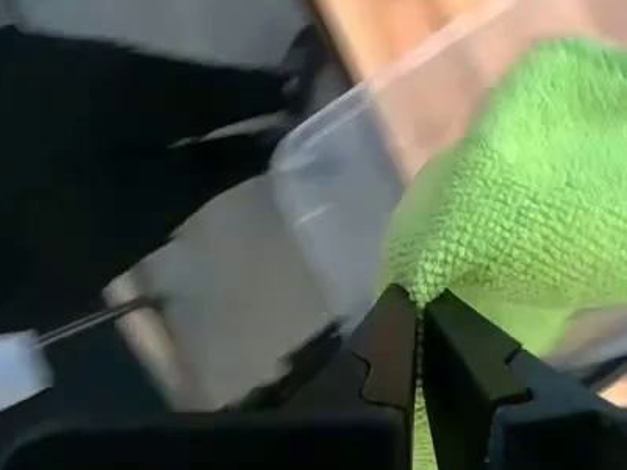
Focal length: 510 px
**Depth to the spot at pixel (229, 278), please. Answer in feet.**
About 5.8 feet.

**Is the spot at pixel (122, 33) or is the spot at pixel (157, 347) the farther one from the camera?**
The spot at pixel (157, 347).

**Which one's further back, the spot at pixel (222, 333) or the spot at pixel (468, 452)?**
The spot at pixel (222, 333).

